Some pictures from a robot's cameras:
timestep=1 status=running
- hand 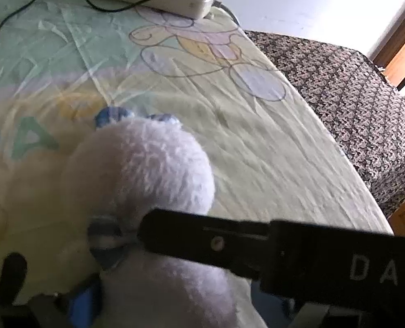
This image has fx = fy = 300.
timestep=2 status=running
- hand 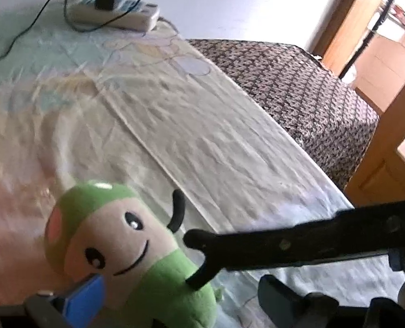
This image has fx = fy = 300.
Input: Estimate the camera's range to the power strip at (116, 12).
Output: 19 inches
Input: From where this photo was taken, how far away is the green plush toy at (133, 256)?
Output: 6 inches
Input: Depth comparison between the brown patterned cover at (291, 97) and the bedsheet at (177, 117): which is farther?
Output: the brown patterned cover
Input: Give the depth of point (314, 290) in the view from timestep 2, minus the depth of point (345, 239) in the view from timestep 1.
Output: 7 inches
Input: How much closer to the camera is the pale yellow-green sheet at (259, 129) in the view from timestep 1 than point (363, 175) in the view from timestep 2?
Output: 43 inches
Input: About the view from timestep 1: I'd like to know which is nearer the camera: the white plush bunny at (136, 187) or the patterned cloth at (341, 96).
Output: the white plush bunny
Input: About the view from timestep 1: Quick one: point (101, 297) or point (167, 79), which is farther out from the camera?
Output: point (167, 79)
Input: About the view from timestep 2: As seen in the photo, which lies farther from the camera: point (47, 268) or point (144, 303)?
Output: point (47, 268)
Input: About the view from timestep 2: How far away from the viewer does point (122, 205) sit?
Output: 7 inches
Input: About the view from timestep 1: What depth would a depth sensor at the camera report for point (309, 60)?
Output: 28 inches
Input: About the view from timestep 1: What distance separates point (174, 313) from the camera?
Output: 4 inches
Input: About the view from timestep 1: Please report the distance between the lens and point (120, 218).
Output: 5 inches
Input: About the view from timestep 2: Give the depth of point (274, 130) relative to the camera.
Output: 16 inches
